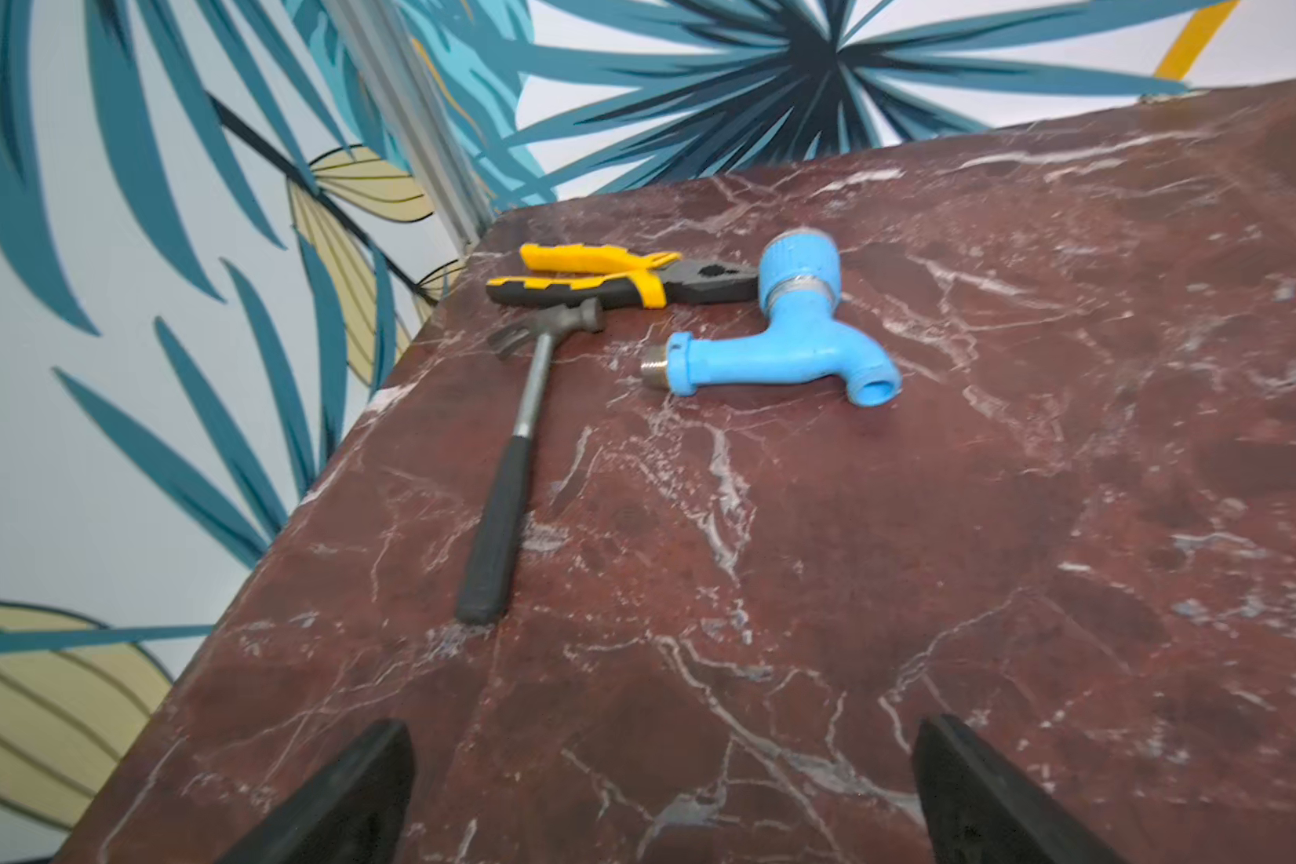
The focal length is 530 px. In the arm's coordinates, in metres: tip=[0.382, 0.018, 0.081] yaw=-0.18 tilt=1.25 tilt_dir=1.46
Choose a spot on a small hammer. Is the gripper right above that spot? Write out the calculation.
Small hammer: pixel (513, 476)
Where the gripper would land: (712, 823)
Error right in the picture ≈ -0.079 m
Error up in the picture ≈ 0.121 m
Picture right, in the arm's axes = (cos(yaw), sin(yaw)) = (cos(-0.18), sin(-0.18)) = (0.984, -0.179)
Picture up, in the arm's axes = (-sin(yaw), cos(yaw)) = (0.179, 0.984)
Move = error right × picture right + error up × picture up = -0.079 × (0.984, -0.179) + 0.121 × (0.179, 0.984) = (-0.056, 0.133) m
Goal = tip + move = (0.382, 0.018) + (-0.056, 0.133) = (0.326, 0.151) m
Distance to move = √((-0.056)² + 0.133²) = 0.144 m
Lined up (within 0.02 m)? 0.144 ≥ 0.02, so no
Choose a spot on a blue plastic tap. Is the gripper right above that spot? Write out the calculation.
Blue plastic tap: pixel (791, 353)
Where the gripper would land: (712, 823)
Error right in the picture ≈ 0.047 m
Error up in the picture ≈ 0.151 m
Picture right, in the arm's axes = (cos(yaw), sin(yaw)) = (cos(-0.18), sin(-0.18)) = (0.984, -0.179)
Picture up, in the arm's axes = (-sin(yaw), cos(yaw)) = (0.179, 0.984)
Move = error right × picture right + error up × picture up = 0.047 × (0.984, -0.179) + 0.151 × (0.179, 0.984) = (0.073, 0.140) m
Goal = tip + move = (0.382, 0.018) + (0.073, 0.140) = (0.455, 0.158) m
Distance to move = √(0.073² + 0.140²) = 0.158 m
Lined up (within 0.02 m)? 0.158 ≥ 0.02, so no
